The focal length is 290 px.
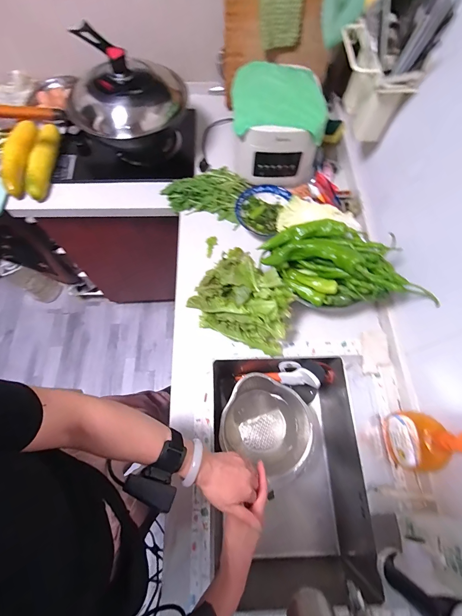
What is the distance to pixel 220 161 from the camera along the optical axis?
3.412ft

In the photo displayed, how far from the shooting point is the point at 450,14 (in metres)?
0.49

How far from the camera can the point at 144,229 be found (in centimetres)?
98.1

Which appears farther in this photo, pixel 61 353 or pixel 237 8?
pixel 61 353

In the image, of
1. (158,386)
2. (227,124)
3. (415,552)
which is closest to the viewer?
(415,552)

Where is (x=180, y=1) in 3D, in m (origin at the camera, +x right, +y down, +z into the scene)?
(-0.155, -0.933, 0.883)

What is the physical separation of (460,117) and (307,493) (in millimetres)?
986

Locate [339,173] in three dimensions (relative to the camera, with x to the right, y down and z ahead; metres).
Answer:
(0.336, -0.418, 0.900)

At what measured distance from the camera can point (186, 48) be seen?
1.05 meters

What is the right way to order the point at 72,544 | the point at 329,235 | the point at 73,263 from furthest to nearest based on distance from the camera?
1. the point at 73,263
2. the point at 329,235
3. the point at 72,544

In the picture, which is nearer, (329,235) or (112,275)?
(329,235)

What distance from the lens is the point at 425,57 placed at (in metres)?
0.55

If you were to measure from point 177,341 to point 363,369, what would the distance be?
44.0 centimetres

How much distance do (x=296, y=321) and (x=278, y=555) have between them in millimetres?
555

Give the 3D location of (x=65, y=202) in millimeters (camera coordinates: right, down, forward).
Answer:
(-481, -305, 841)

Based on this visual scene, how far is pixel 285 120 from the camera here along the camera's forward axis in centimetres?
70.5

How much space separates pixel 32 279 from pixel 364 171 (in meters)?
1.50

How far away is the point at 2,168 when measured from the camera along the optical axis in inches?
33.48

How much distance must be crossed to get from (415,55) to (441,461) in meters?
0.76

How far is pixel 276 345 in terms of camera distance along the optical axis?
68.2 cm

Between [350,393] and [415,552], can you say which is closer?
[415,552]

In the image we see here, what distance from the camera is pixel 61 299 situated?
4.904ft

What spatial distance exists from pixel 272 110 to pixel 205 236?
13.68 inches
